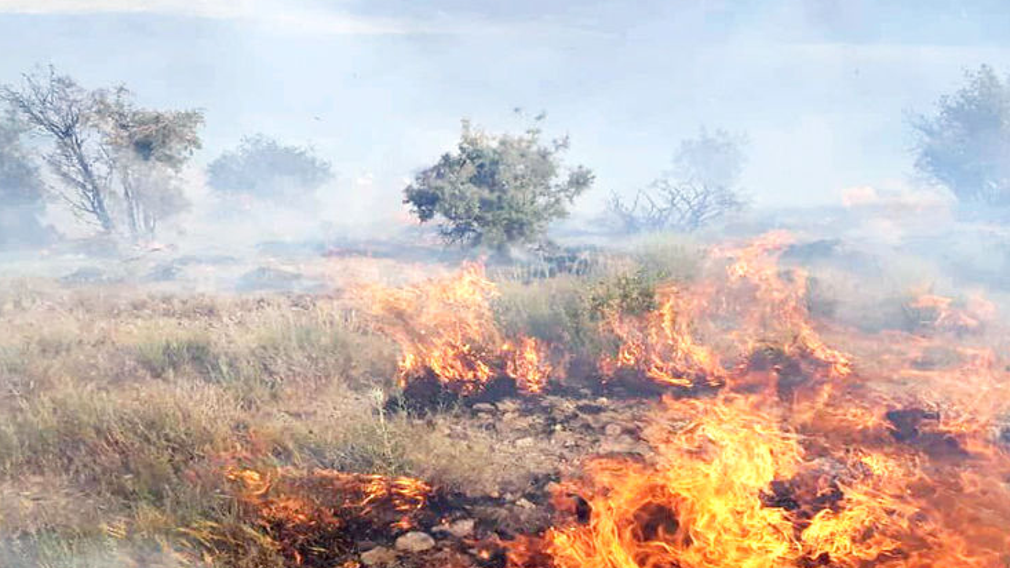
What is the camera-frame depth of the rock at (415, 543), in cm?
476.6
